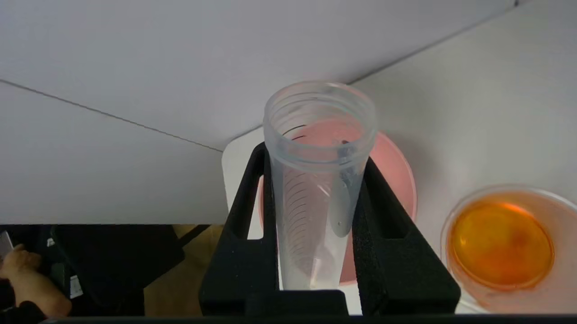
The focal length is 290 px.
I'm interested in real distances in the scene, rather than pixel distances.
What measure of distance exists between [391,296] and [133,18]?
23.8 centimetres

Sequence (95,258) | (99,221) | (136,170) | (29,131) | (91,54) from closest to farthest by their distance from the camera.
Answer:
(91,54) → (29,131) → (136,170) → (99,221) → (95,258)

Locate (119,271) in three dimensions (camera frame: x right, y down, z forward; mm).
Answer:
(-459, 309, 795)

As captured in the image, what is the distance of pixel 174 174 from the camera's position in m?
0.513

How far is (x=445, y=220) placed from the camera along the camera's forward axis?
278 mm

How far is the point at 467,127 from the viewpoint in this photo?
283 millimetres

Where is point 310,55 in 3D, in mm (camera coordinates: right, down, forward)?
(25, -104, 290)

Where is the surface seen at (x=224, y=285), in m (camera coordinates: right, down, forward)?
(-0.014, 0.029, 0.067)

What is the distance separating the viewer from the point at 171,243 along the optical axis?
992 millimetres

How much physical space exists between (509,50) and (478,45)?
2.7 centimetres

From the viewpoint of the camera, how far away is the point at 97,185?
1.573ft

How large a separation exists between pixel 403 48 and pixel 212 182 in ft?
1.411

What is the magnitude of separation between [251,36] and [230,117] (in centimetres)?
14.0

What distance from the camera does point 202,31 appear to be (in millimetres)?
234

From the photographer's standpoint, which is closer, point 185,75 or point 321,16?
point 321,16

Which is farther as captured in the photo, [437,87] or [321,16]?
[437,87]

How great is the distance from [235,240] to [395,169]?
0.210 m

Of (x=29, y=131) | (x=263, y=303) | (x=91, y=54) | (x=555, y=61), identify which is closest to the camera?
(x=263, y=303)

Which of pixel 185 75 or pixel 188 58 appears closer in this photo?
pixel 188 58

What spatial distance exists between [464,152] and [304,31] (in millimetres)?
192

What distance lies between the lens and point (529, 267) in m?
0.244

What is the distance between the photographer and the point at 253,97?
34.1 centimetres

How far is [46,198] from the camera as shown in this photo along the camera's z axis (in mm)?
481
